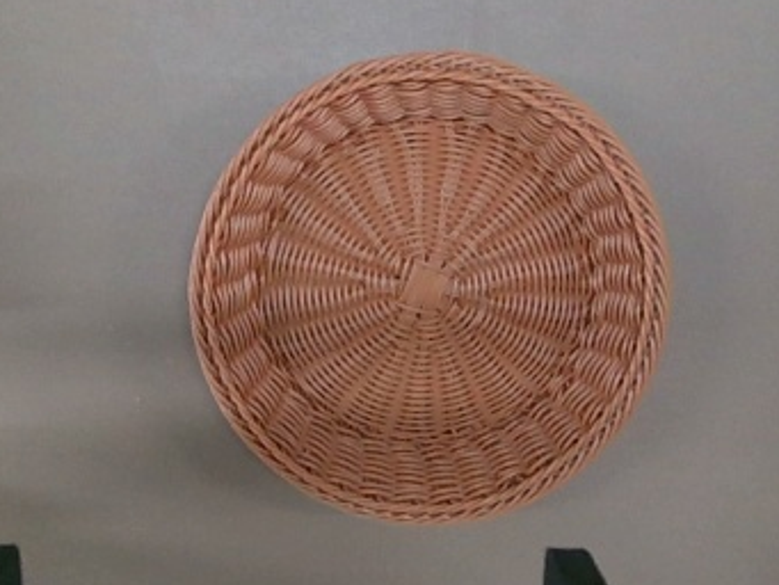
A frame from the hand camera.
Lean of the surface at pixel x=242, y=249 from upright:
37°
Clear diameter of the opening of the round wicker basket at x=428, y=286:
274mm
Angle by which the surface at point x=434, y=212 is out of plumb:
89°
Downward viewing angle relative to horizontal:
80°
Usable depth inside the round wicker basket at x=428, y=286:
47mm
